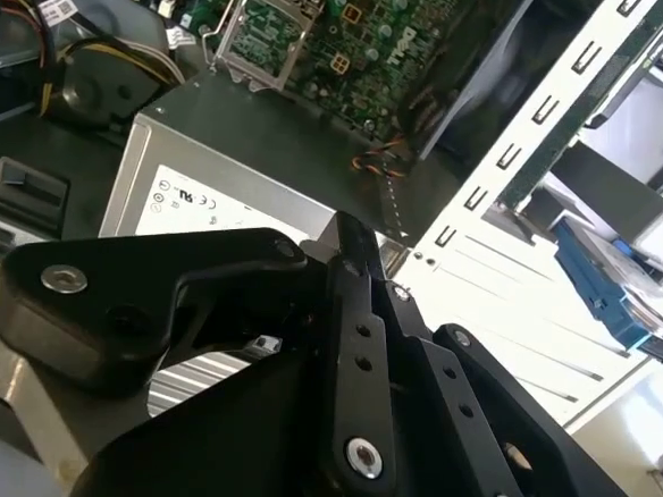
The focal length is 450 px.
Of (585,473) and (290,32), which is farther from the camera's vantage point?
(290,32)

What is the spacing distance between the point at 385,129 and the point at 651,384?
6.402 ft

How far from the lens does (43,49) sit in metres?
0.278

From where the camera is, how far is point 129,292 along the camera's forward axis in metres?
0.075

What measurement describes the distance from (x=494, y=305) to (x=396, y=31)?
0.273 meters

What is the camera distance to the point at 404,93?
32.4cm

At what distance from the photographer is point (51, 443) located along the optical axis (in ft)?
0.212

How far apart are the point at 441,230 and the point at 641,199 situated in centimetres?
13.5

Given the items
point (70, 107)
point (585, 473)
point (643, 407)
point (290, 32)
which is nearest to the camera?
point (585, 473)

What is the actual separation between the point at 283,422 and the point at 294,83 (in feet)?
0.949

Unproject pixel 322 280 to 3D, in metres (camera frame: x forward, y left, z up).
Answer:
(0.109, 0.002, -0.008)

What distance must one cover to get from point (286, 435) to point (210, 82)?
25.2 centimetres

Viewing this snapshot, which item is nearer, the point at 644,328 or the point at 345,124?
the point at 644,328

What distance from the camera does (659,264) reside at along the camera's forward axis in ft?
1.217

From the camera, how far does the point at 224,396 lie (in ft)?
0.235

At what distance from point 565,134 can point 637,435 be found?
220.3cm

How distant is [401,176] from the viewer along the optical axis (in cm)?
28.7

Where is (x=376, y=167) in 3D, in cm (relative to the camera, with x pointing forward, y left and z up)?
(29.0, -2.9, 5.2)

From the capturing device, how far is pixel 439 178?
228 mm

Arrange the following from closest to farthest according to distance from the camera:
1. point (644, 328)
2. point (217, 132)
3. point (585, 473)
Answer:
point (585, 473)
point (217, 132)
point (644, 328)

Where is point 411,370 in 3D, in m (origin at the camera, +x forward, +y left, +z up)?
(0.093, -0.017, -0.025)

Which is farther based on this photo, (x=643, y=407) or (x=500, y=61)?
(x=643, y=407)

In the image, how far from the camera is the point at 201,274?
87 mm
